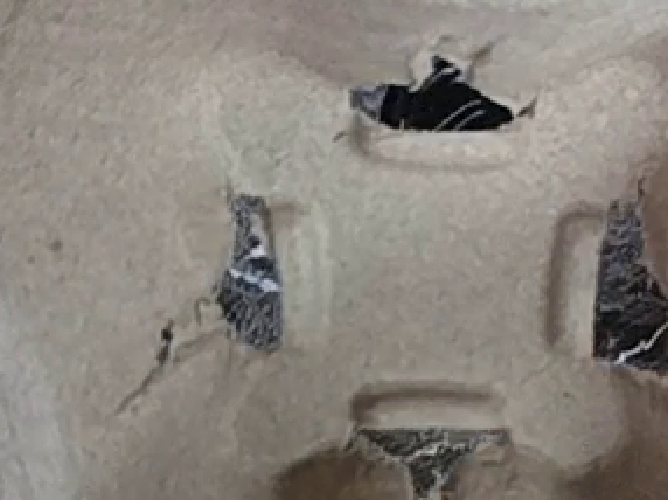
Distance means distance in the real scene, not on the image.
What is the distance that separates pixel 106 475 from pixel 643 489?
65 millimetres

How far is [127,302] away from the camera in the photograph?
0.08m

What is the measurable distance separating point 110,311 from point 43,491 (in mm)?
20

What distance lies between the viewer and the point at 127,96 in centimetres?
7.4

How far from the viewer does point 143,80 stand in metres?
0.07

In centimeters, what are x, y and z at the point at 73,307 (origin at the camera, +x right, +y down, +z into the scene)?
(-2.6, 0.5, 7.7)

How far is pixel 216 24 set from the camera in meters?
0.07

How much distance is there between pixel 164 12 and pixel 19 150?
0.02 m

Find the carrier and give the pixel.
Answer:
(433, 274)

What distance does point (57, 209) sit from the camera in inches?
2.88

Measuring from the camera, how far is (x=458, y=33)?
63 millimetres

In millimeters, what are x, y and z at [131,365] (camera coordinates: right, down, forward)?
(-22, 12, 86)

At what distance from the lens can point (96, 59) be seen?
0.226 ft

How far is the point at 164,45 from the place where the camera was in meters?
0.07
